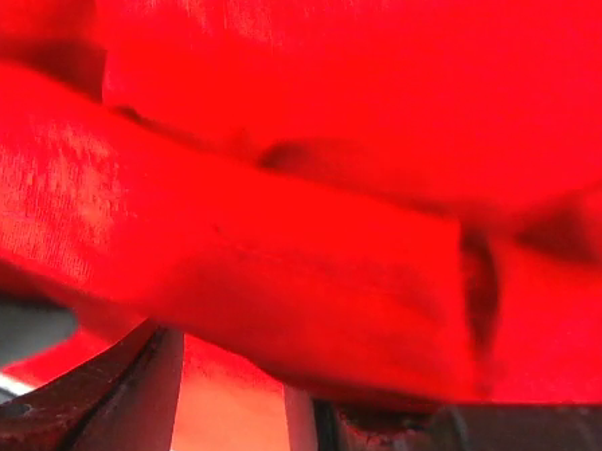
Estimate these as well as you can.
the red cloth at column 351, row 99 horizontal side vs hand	right
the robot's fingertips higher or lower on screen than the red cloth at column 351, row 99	lower
